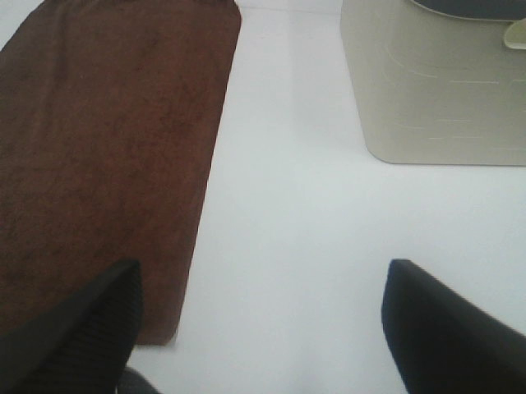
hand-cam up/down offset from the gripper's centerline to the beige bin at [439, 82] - up: 22 millimeters
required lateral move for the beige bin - right
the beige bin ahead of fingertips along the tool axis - 290 millimeters
